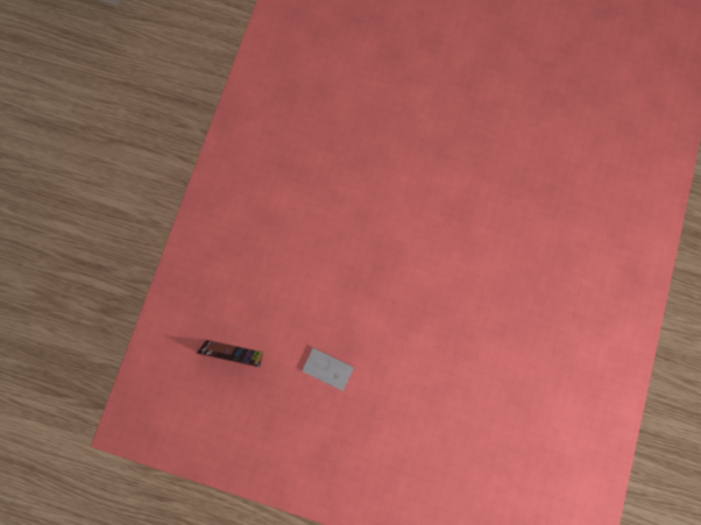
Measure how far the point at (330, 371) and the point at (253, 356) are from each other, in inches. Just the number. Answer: 4.8
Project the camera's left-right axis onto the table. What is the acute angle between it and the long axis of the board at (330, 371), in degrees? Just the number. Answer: 25
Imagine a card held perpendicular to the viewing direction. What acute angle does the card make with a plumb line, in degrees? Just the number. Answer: 80
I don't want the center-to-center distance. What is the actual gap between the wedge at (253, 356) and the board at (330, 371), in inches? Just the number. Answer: 2.6
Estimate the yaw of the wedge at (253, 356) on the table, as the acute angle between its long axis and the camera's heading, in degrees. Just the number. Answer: 83
